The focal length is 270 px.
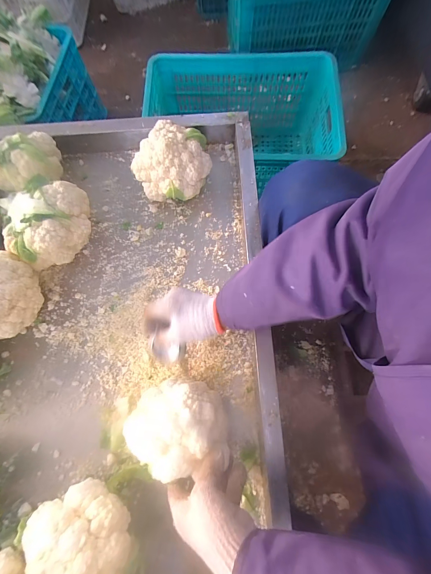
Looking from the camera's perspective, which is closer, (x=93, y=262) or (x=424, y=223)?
(x=424, y=223)

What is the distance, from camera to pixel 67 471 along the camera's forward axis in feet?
1.57

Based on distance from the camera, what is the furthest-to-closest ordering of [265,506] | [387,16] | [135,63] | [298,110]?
[387,16] → [135,63] → [298,110] → [265,506]

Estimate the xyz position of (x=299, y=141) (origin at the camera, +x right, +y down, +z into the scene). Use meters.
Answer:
(0.306, -0.534, 0.995)

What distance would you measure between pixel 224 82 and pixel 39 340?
34.81 inches

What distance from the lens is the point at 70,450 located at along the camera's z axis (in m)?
0.49

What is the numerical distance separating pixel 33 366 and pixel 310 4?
1.53 m

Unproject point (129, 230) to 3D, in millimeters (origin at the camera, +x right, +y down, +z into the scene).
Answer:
(-185, -122, 587)

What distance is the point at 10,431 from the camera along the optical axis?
0.50 m

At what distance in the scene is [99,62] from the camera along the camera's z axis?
1.01 metres

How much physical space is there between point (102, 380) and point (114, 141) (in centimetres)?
50.1

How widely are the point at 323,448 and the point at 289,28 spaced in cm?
155.5

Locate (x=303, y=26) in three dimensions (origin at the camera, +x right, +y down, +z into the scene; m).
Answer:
(0.365, -1.086, 1.133)

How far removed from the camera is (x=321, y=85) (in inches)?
32.94

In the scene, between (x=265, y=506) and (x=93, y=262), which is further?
(x=93, y=262)

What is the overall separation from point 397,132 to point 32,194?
4.400 ft

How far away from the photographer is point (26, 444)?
0.50m

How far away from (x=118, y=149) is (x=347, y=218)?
52.7 centimetres

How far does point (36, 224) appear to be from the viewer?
0.47 meters

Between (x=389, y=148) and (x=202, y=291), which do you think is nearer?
(x=202, y=291)

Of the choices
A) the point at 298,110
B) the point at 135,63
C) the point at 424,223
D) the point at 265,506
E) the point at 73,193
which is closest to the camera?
the point at 424,223

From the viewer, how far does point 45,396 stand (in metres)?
0.51

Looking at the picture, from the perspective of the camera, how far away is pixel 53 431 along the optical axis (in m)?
0.50
